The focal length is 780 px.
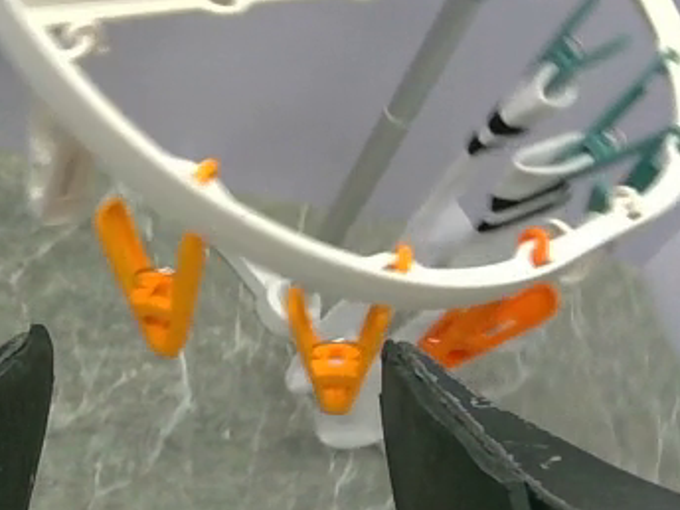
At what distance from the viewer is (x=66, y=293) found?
0.653 m

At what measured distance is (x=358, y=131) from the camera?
818 mm

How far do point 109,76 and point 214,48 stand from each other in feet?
0.334

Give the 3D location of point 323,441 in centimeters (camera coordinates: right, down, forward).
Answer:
(-1.6, 16.2, 67.4)

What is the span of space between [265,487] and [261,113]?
1.193 feet

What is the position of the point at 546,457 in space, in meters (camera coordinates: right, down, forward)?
(0.024, 0.024, 0.093)

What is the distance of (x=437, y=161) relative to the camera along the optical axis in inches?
34.36

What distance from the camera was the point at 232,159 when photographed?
0.811m

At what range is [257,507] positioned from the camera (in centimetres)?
60.9

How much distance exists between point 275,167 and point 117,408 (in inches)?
13.05

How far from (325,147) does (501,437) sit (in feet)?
2.429

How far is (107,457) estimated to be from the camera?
1.888 feet

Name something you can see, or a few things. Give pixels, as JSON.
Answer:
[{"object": "orange clips", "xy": [153, 289]}]

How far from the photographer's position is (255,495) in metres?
0.614

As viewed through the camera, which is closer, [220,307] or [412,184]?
[220,307]

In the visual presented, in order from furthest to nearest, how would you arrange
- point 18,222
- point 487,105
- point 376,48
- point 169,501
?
point 487,105, point 376,48, point 18,222, point 169,501

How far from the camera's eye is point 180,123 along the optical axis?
762 mm

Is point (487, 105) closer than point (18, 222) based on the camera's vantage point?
No
